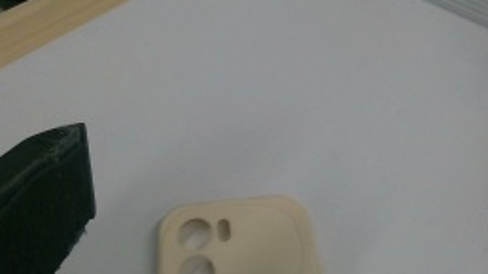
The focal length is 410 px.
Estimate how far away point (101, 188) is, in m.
0.248
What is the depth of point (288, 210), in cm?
23.7
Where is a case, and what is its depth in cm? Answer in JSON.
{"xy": [244, 269], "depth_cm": 21.4}
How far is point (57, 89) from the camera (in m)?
0.296
